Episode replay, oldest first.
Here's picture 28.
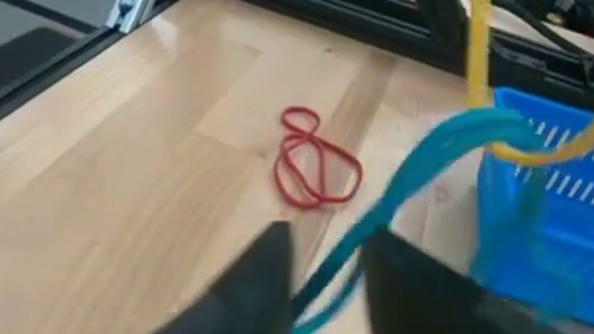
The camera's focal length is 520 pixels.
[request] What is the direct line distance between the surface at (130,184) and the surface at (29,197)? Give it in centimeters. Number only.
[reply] 5
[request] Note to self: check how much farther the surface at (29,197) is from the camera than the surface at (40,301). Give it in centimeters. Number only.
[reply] 4
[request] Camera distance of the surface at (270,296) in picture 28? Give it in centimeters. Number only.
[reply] 7
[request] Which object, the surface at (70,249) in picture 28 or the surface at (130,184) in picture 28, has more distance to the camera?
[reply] surface at (130,184) in picture 28
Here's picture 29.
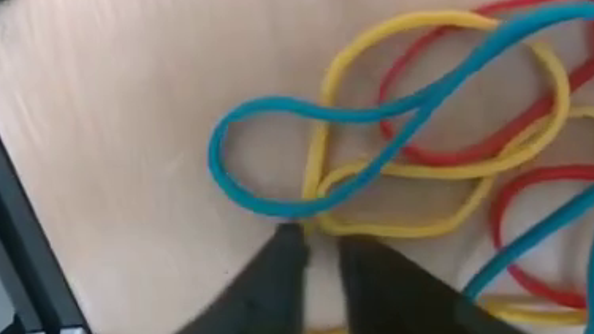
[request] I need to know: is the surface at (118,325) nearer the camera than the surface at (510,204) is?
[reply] No
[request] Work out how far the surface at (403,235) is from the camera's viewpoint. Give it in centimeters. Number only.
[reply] 9
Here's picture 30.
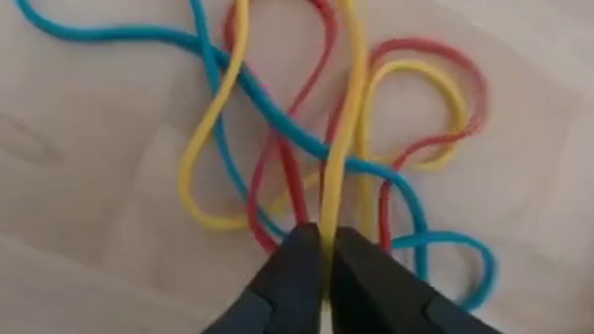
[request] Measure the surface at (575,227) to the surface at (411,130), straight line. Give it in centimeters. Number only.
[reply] 6
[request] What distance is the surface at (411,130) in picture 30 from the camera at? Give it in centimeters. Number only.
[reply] 13
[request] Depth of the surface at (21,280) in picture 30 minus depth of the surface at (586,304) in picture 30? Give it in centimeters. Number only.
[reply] -5
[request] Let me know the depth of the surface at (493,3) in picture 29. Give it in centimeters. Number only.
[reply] 8
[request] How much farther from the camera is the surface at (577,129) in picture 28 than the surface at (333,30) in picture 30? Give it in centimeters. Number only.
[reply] 17
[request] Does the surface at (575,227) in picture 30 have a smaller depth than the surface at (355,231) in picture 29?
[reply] No
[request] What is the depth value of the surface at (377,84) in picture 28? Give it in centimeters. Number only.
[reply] 38
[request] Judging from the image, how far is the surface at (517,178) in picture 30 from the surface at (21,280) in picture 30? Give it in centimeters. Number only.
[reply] 13
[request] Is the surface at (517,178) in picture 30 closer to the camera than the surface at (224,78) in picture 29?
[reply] No
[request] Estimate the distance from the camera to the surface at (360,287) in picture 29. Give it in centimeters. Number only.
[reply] 9
